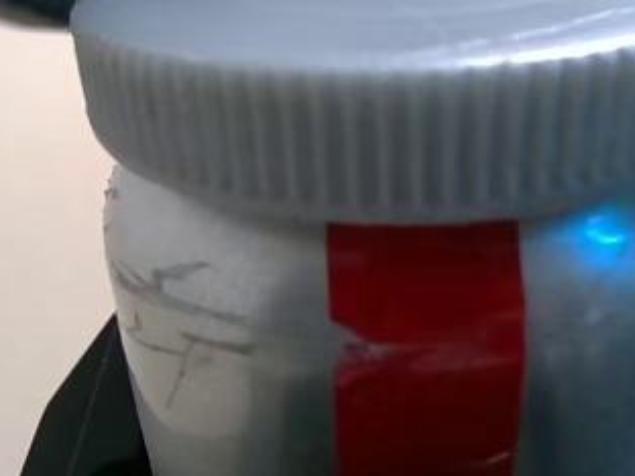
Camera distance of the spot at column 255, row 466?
Roughly 7 centimeters
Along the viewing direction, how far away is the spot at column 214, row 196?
Roughly 6 centimeters
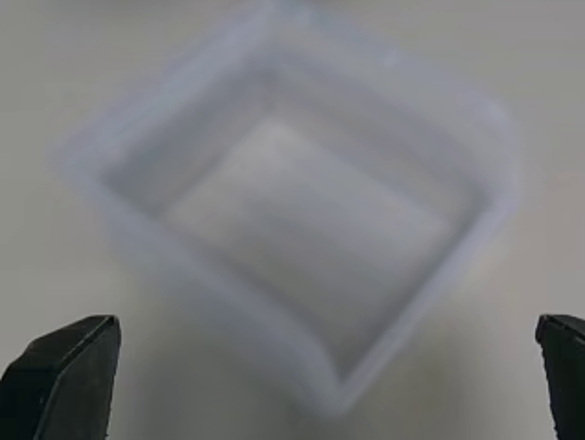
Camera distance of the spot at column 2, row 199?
Roughly 26 centimeters
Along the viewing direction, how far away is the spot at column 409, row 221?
Roughly 25 centimeters
